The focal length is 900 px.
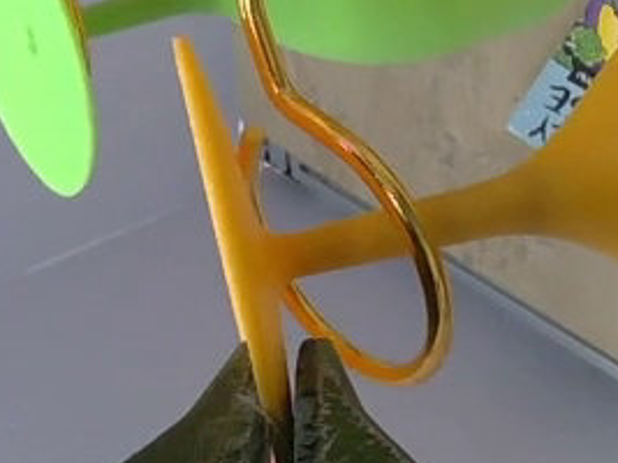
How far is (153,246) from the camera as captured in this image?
2.442 ft

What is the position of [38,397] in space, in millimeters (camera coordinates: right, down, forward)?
(-180, 110, 606)

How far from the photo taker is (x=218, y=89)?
76.5cm

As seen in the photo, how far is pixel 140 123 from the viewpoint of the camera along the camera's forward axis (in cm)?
72.7

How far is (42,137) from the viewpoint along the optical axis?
223 millimetres

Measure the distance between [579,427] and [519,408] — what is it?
38 mm

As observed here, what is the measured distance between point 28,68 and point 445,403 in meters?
0.420

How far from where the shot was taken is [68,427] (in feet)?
1.914

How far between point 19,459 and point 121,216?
24.7 cm

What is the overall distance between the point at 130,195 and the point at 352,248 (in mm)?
634

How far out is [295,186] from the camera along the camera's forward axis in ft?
2.582

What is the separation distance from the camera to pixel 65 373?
2.049 feet

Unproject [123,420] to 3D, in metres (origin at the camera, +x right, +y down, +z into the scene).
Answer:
(-0.119, 0.121, 0.587)

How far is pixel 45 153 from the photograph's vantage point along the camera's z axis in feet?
0.741

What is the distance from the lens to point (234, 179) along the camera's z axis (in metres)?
0.130

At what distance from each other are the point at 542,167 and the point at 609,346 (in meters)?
0.424

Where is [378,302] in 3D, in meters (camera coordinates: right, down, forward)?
(0.051, 0.052, 0.667)
